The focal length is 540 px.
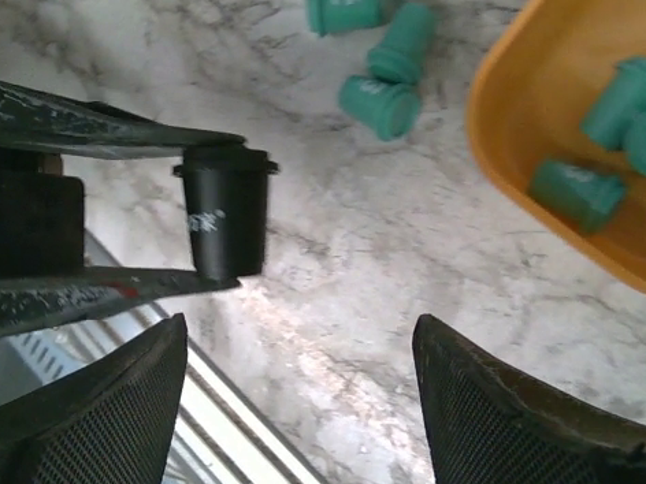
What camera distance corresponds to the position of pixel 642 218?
11.79 inches

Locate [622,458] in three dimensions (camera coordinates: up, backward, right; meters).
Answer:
(-0.022, -0.054, 0.030)

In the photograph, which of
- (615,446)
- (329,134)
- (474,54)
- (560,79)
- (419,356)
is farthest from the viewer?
(329,134)

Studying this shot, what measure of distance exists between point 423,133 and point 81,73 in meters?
0.293

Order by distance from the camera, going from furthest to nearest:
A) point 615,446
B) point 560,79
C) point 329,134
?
1. point 329,134
2. point 560,79
3. point 615,446

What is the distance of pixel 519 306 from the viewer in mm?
323

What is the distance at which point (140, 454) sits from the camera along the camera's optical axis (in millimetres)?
104

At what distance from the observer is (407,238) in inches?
13.68

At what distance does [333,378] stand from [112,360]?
0.268 metres

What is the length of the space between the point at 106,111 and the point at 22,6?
354 mm

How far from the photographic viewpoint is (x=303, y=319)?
0.370 m

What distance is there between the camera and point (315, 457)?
36.3 centimetres

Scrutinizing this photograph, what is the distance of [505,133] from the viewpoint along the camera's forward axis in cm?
32.3

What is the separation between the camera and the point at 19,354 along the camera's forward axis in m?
0.463

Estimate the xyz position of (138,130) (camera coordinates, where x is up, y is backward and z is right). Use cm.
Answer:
(3.6, -17.4, -6.0)

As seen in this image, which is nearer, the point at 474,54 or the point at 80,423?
the point at 80,423

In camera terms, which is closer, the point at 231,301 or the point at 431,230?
the point at 431,230

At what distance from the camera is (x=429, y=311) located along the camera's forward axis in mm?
341

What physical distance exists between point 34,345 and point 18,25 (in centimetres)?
28.4

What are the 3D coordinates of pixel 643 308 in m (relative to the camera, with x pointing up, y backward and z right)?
(-0.037, -0.301, 0.179)

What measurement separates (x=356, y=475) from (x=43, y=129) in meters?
0.289

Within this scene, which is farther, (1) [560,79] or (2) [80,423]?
(1) [560,79]
